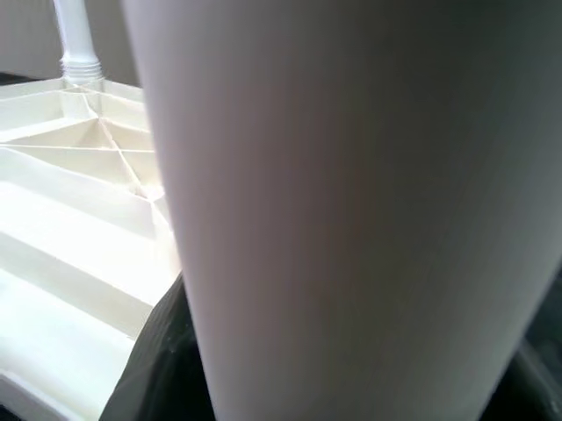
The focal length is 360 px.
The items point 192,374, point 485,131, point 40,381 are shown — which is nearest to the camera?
point 485,131

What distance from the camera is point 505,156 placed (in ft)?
0.133

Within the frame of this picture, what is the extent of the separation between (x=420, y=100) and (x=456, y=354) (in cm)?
4.0

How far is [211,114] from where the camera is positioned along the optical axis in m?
0.045

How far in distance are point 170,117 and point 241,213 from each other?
1.7 cm

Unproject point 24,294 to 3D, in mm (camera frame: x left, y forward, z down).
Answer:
(127, 174, 44)

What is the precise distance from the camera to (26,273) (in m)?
0.186

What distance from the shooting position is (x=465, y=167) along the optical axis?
4.1 cm

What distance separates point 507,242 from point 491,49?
0.024m

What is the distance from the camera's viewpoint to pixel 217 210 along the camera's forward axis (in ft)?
0.164

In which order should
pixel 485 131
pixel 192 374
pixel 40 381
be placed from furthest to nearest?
pixel 40 381 → pixel 192 374 → pixel 485 131

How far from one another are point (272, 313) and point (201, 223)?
0.017m

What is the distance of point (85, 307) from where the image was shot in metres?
0.170

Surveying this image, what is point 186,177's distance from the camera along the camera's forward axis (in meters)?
0.051

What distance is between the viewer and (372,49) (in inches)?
1.45

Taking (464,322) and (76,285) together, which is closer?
(464,322)

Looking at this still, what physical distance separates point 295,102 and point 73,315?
0.172m

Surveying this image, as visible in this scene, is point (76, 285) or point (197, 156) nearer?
point (197, 156)

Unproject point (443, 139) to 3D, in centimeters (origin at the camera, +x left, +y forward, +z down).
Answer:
(-1.8, 3.9, -0.7)

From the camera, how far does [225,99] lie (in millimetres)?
43

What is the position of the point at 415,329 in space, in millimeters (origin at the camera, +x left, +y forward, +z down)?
(-19, 50, 18)

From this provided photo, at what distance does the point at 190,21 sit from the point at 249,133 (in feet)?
0.047
